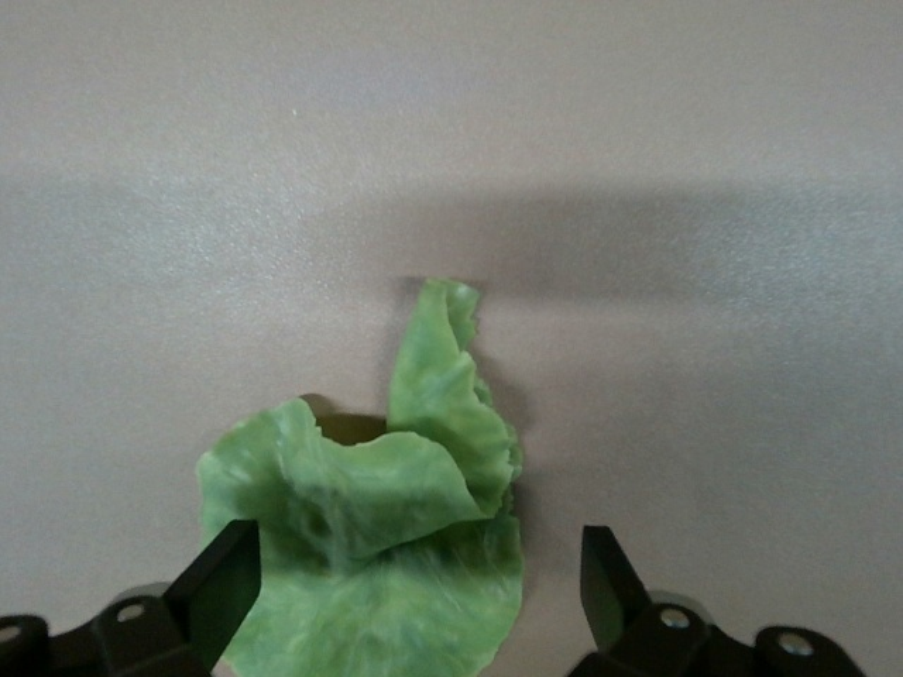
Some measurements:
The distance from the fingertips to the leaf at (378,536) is 0.7in.
